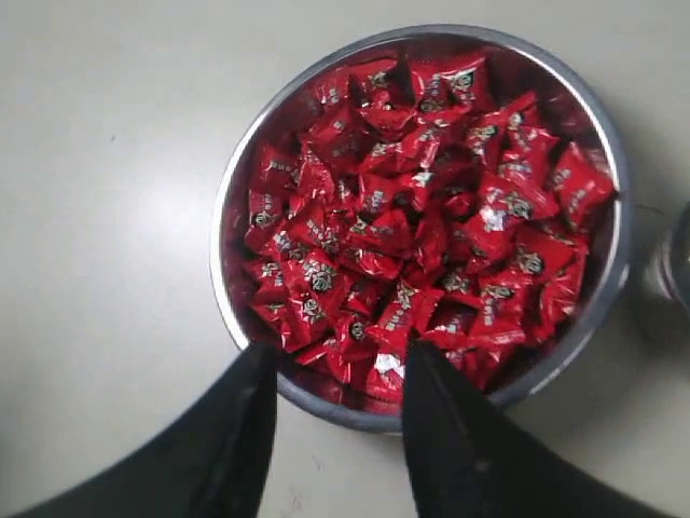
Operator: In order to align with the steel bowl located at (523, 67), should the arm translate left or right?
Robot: right
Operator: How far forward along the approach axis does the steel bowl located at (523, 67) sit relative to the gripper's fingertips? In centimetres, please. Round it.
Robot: 21 cm
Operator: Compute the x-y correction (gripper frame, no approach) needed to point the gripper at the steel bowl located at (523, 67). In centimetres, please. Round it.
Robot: right: 10 cm; up: 6 cm
